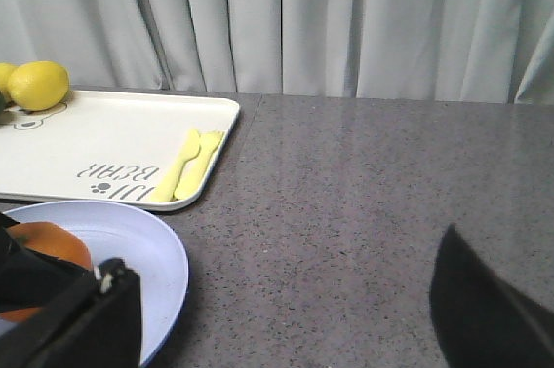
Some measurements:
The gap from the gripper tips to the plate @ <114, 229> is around 0.339 m.
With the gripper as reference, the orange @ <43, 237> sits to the left.
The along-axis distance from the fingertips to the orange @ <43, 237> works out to 0.200 m.
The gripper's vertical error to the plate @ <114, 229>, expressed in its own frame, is 0.137 m down.
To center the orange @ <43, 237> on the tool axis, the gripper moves 0.166 m left and 0.102 m down.
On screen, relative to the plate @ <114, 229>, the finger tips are lower.
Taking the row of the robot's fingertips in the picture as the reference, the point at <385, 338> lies below it.
